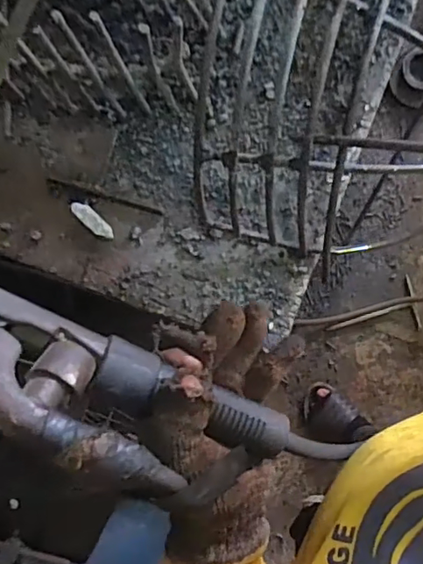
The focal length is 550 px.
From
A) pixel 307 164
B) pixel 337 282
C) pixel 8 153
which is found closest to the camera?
pixel 307 164

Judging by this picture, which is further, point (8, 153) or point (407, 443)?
point (8, 153)

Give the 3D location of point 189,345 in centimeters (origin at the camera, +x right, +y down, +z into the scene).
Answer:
(-1.2, 4.4, 35.5)

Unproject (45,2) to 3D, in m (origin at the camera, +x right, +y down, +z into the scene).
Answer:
(-0.108, -0.183, 0.453)

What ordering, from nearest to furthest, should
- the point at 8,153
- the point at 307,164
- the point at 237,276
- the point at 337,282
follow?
the point at 307,164 < the point at 237,276 < the point at 8,153 < the point at 337,282

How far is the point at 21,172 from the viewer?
1.492 feet

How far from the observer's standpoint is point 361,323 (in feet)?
4.139

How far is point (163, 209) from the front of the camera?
16.95 inches

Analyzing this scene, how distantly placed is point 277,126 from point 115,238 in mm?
142

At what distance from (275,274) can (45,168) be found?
184mm

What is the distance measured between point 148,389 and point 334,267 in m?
0.994

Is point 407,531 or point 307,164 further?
point 307,164

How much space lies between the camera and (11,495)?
4.394 ft

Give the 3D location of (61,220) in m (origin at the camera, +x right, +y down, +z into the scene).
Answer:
(-0.105, -0.037, 0.441)

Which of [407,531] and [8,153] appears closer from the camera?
[407,531]

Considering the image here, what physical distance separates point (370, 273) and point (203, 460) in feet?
3.370

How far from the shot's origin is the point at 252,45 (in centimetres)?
43.3

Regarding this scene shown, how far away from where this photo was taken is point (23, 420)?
0.280 metres

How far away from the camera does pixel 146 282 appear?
424 millimetres

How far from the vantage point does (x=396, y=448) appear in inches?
13.67

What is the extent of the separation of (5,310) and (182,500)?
5.42 inches

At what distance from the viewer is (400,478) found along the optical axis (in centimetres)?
31.0

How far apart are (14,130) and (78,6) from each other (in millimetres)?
97
